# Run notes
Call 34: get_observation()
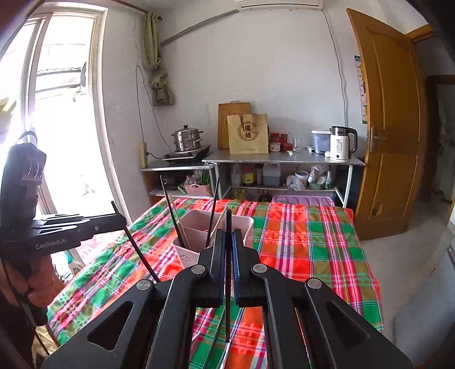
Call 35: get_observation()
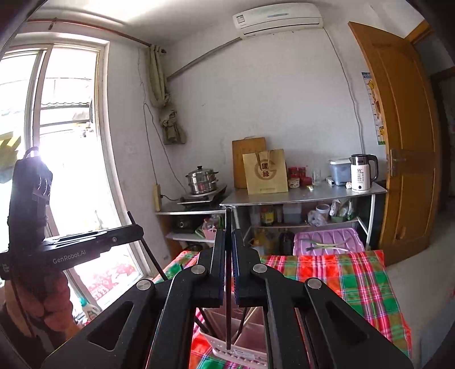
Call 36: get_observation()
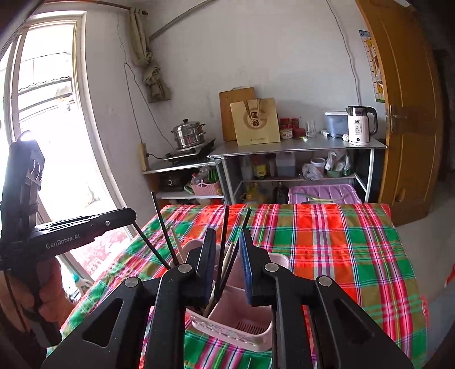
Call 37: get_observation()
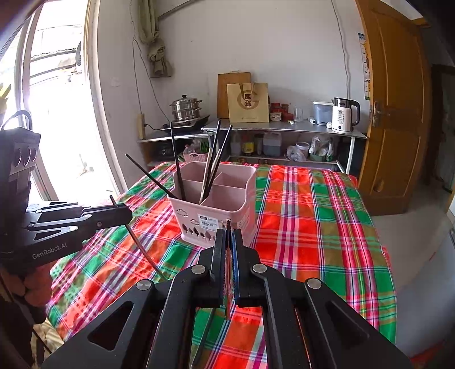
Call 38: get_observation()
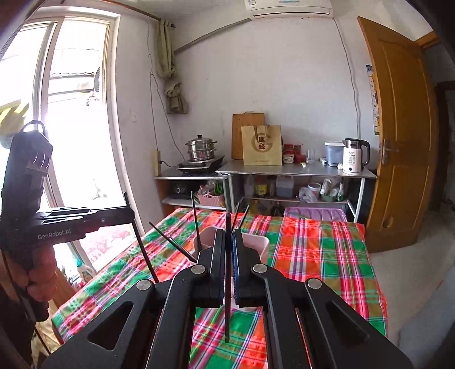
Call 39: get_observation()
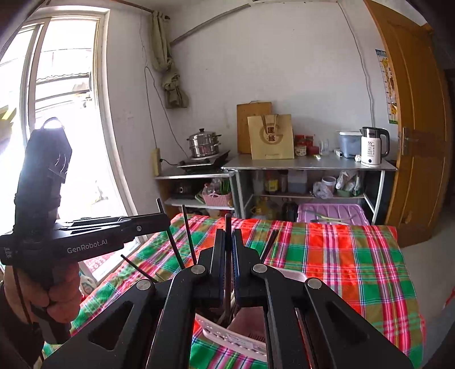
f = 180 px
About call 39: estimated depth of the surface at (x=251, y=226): 0.53m
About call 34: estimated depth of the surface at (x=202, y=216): 0.38m
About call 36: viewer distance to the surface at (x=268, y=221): 0.45m
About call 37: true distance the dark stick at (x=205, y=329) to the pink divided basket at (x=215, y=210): 0.19m
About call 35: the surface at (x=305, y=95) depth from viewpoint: 1.22m
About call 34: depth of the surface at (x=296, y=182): 1.43m
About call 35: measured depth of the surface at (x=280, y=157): 1.21m
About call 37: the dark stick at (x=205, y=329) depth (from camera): 0.19m
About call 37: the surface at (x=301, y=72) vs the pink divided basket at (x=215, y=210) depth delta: 0.87m
